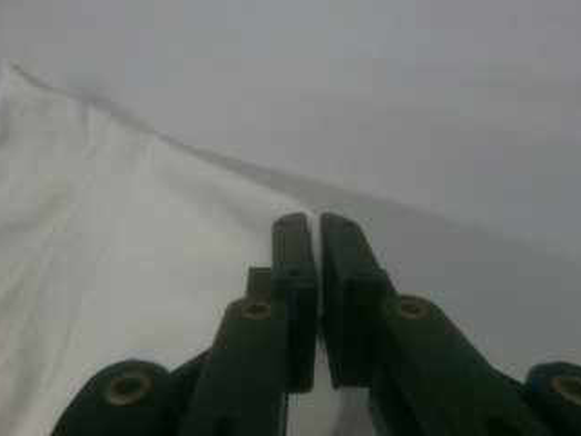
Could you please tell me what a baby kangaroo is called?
A baby kangaroo is called a joey.

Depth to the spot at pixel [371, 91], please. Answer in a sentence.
From the lens, the spot at pixel [371, 91] is about 17.2 centimetres away.

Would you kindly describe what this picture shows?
A dark gripper with brass-coloured rings at its joints is closed on the edge of a white cloth, against a plain pale grey surface.

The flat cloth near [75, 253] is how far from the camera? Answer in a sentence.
The z-distance from the camera to the flat cloth near [75, 253] is 17.4 centimetres.

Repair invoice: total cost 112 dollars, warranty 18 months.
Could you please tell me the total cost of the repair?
The total cost of the repair is 112 dollars.

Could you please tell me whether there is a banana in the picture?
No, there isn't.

